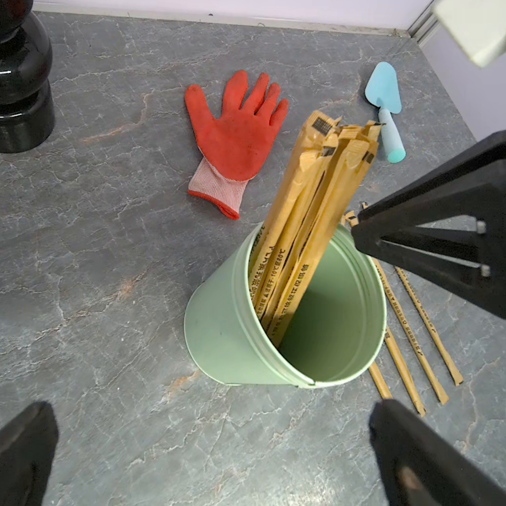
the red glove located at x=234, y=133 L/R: Right
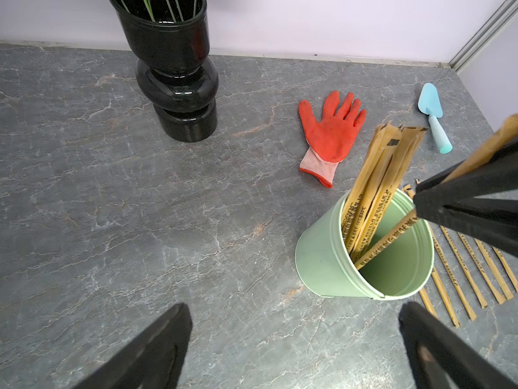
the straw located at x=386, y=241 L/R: Right
